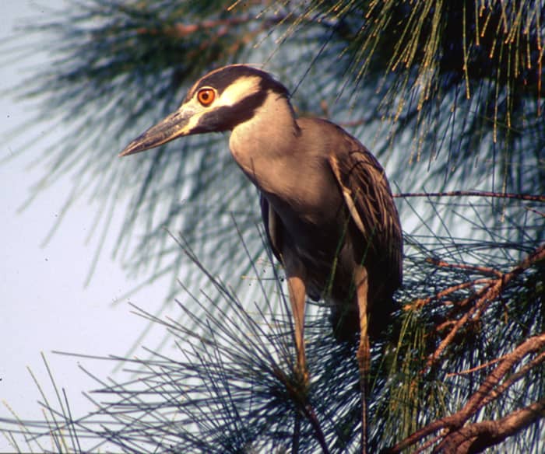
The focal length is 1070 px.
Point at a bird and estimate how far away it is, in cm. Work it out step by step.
Location: (304, 204)
Edge pixels: (216, 70), (366, 443)
Span in the image = sqrt((366 - 216)^2 + (443 - 70)^2) = 402 px
Physical span: about 37.0 cm
Distance from the camera = focal length * physical span / span in the image = 1070 * 37.0 / 402 = 98.5 cm
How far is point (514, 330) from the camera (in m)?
0.821
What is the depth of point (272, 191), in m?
0.957
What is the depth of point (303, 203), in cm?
96.2
